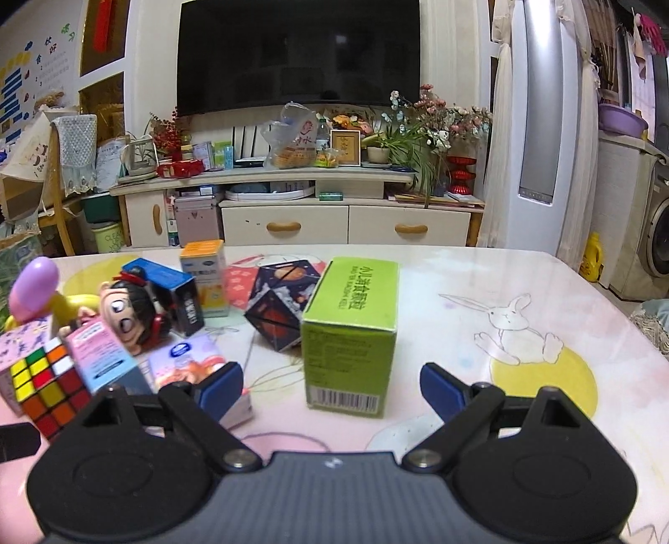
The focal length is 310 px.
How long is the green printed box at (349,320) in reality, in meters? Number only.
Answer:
0.10
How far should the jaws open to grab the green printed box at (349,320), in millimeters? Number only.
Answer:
46
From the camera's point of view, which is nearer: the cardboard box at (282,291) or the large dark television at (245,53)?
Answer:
cardboard box
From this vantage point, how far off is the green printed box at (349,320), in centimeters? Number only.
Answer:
15
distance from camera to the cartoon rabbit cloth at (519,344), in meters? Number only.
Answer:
0.23
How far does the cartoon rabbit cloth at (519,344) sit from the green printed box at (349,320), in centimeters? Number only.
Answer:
17
